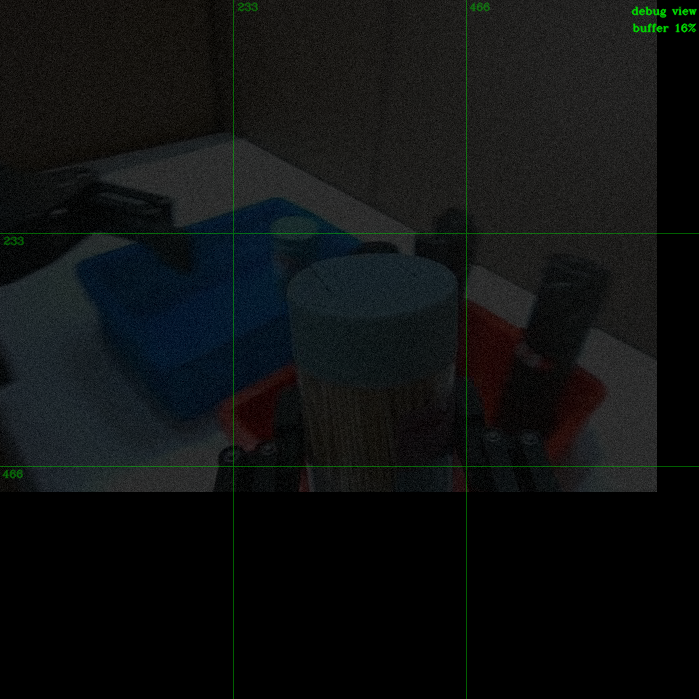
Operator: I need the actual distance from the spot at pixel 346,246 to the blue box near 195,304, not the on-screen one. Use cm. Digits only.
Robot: 16.9
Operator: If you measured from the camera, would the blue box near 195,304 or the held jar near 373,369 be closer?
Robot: held jar
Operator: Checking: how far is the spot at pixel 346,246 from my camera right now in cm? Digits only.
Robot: 54.8
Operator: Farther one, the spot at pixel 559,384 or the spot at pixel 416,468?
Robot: spot at pixel 559,384
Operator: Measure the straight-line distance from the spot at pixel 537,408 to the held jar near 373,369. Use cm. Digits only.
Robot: 31.0
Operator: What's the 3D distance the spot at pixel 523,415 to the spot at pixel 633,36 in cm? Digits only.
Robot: 33.7
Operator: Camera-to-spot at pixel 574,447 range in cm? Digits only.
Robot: 42.5
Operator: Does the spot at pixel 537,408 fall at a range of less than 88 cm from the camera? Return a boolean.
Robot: True
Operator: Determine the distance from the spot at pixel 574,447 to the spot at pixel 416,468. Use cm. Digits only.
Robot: 35.8
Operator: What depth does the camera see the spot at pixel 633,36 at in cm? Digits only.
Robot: 43.6
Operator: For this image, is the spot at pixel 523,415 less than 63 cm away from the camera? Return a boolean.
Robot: True
